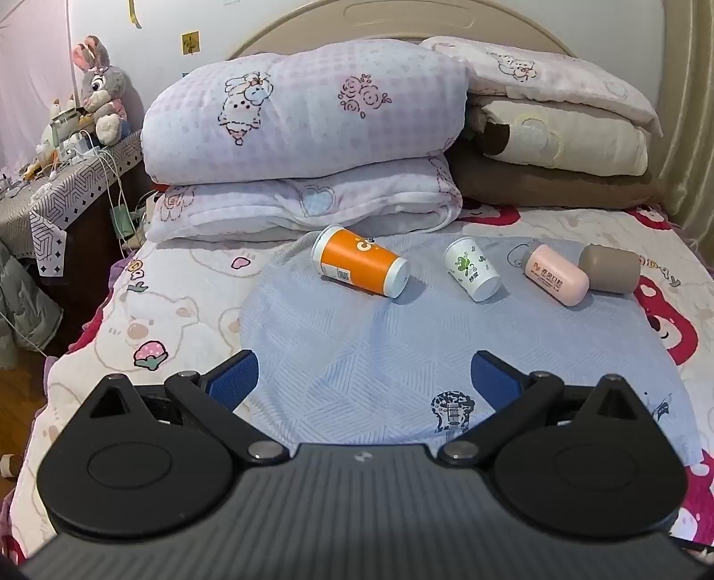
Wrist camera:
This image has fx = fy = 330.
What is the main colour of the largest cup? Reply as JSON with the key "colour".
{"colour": "orange"}

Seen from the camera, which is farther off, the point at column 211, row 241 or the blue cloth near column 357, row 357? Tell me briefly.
That's the point at column 211, row 241.

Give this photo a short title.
Gripper facing items on a bed

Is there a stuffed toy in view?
Yes, a plush toy with long ears sits at the left.

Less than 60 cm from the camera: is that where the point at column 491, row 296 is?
yes

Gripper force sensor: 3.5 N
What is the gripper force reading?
3.5 N

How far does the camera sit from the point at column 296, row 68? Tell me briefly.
Roughly 50.1 cm.

